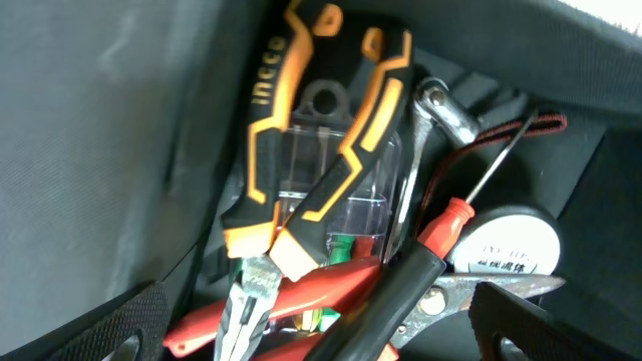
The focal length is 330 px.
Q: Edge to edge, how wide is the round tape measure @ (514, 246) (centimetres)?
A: About 2.8 cm.
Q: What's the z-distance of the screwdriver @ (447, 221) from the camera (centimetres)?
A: About 13.1 cm.
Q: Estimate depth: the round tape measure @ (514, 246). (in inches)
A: About 5.3 in.
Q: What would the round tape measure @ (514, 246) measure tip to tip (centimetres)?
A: About 4.2 cm.
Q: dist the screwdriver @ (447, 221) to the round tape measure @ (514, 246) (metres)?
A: About 0.032 m.
